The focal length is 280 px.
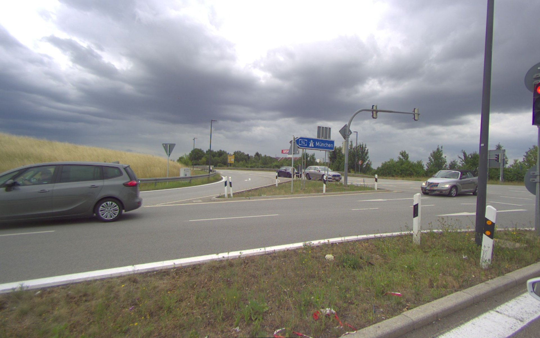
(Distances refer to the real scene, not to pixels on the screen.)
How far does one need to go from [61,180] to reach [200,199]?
18.6 feet

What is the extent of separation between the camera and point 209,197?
510 inches

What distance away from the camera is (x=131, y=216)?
7.96 m

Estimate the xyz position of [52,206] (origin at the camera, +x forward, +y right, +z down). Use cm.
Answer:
(703, -557, 85)

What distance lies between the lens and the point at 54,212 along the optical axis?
23.3 ft

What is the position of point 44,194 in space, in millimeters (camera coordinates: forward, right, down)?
(6904, -5684, 565)

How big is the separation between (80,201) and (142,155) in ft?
98.3

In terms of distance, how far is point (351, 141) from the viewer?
5190 centimetres

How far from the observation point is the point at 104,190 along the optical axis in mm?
7566

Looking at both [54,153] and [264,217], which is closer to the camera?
[264,217]

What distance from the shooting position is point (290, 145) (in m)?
16.4

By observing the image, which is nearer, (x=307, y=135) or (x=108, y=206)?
(x=108, y=206)

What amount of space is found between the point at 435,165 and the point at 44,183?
48272 mm

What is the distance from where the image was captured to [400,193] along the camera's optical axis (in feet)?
51.1

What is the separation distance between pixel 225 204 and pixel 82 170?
192 inches

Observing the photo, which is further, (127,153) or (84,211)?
(127,153)

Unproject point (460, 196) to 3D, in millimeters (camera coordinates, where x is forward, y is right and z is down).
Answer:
(14620, 9949, 1277)

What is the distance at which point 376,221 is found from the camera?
25.4 feet

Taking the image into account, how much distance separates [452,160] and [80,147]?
51.2 m

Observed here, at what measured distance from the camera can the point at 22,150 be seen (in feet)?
78.1

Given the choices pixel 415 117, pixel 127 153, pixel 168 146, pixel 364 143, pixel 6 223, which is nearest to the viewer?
pixel 6 223

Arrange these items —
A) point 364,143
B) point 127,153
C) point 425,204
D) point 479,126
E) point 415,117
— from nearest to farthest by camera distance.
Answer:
point 479,126, point 425,204, point 415,117, point 127,153, point 364,143

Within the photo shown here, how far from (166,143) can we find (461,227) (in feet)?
65.3
